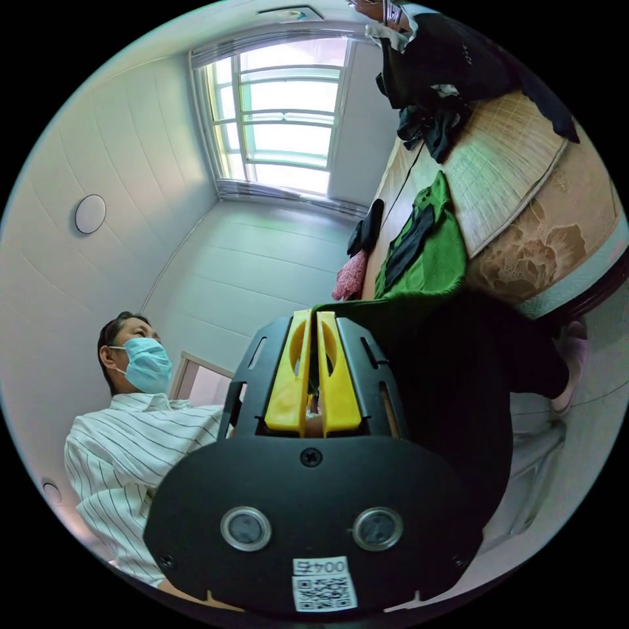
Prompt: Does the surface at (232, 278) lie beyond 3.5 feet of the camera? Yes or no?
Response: yes

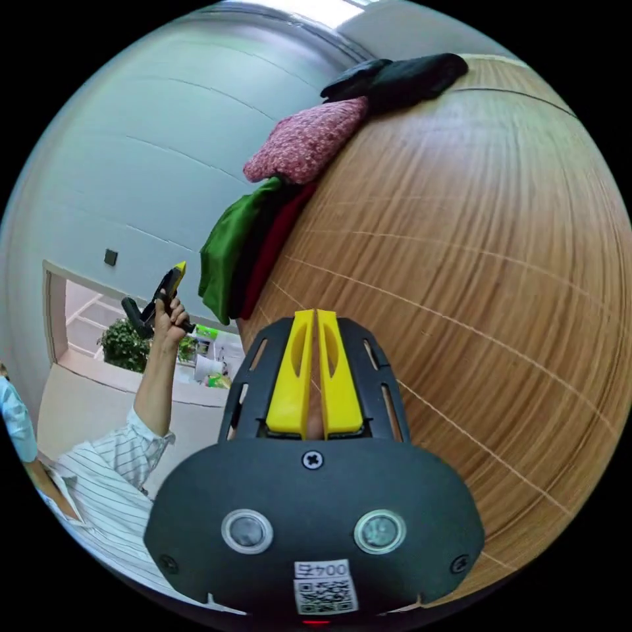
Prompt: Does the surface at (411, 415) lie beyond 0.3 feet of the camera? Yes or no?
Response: yes

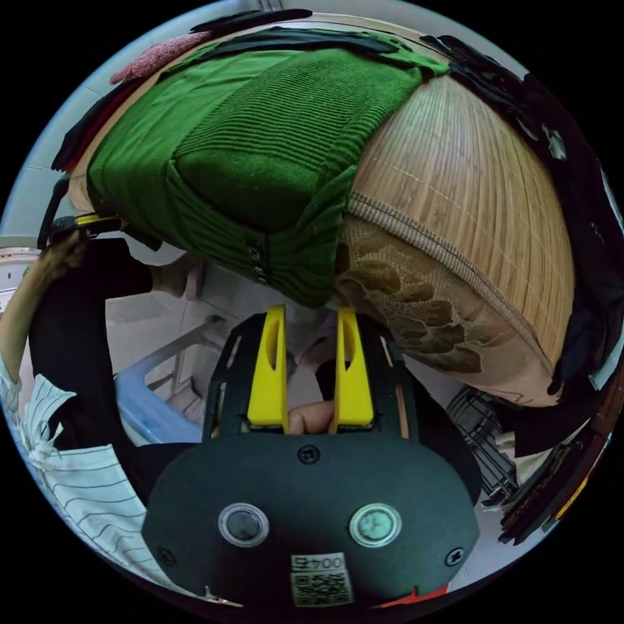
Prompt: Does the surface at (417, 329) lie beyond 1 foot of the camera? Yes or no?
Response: no

